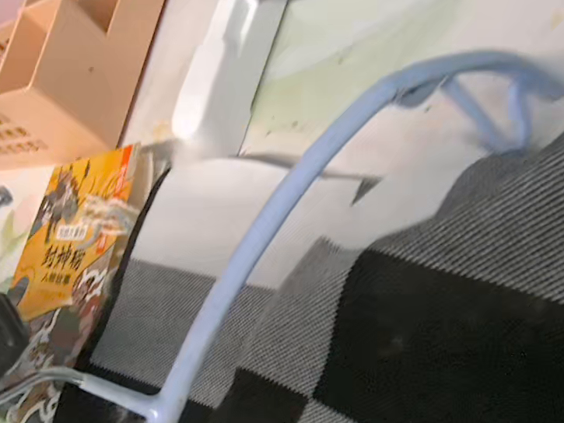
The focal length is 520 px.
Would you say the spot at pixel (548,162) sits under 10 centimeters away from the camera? nope
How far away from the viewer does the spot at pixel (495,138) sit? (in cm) Looks like 30.0 centimeters.
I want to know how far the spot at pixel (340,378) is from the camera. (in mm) Around 233 millimeters.
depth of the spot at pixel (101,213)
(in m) Roughly 0.424 meters.
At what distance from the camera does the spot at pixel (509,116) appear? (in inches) Estimated at 12.0 inches.
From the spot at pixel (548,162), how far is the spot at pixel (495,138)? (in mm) Estimated: 75 millimeters.
